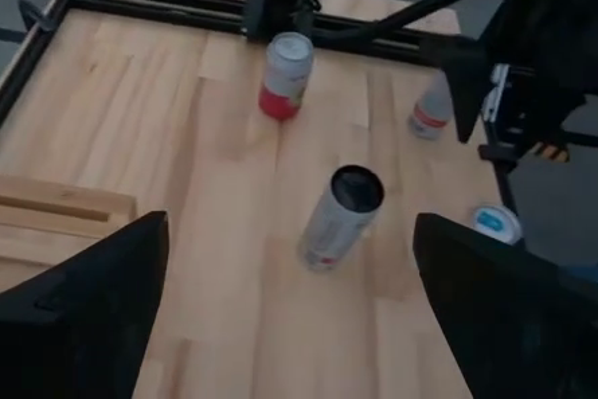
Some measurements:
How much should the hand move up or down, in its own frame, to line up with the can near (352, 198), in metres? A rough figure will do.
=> down by 0.12 metres
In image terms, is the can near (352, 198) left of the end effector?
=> no
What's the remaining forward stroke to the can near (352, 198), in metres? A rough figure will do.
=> 0.29 metres
